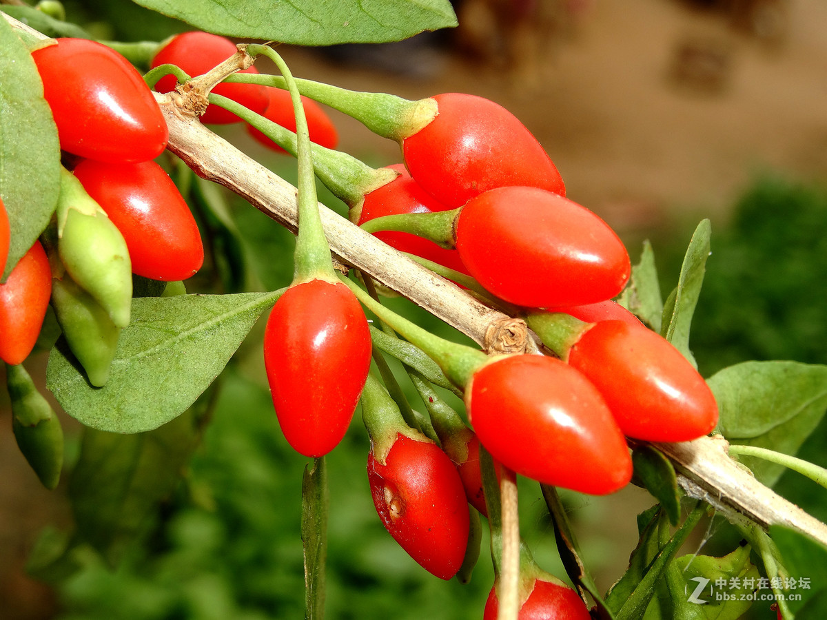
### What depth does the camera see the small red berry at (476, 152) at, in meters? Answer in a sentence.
The camera sees the small red berry at (476, 152) at a depth of 0.111 meters.

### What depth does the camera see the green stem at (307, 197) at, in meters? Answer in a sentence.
The camera sees the green stem at (307, 197) at a depth of 0.108 meters.

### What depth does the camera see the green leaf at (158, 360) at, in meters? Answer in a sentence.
The camera sees the green leaf at (158, 360) at a depth of 0.109 meters.

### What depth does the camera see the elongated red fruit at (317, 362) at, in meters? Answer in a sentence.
The camera sees the elongated red fruit at (317, 362) at a depth of 0.101 meters.

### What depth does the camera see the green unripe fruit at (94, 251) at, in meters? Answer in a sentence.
The camera sees the green unripe fruit at (94, 251) at a depth of 0.100 meters.

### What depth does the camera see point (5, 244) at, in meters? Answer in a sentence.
The camera sees point (5, 244) at a depth of 0.095 meters.

